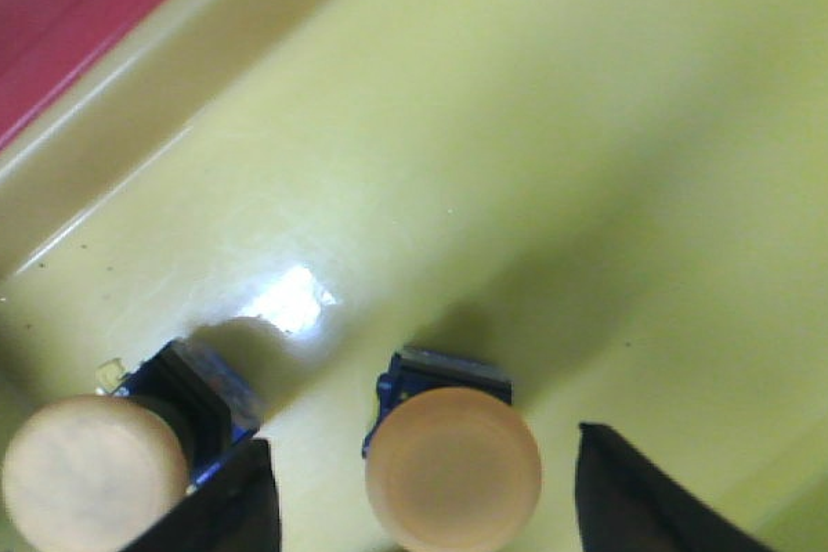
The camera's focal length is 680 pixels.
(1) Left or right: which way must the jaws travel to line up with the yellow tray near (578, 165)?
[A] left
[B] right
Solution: B
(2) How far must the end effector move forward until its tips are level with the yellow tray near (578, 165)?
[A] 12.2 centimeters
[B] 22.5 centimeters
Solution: A
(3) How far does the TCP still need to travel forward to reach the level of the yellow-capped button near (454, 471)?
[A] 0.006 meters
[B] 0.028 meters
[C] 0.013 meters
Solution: B
